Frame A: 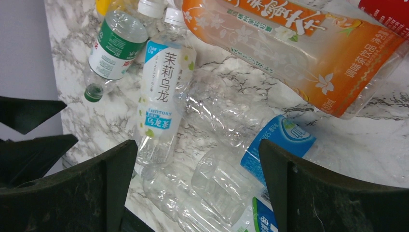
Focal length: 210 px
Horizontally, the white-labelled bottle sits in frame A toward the left.
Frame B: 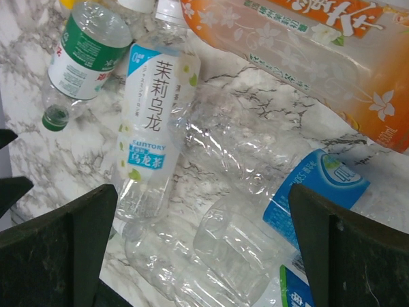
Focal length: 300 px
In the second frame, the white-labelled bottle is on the left.
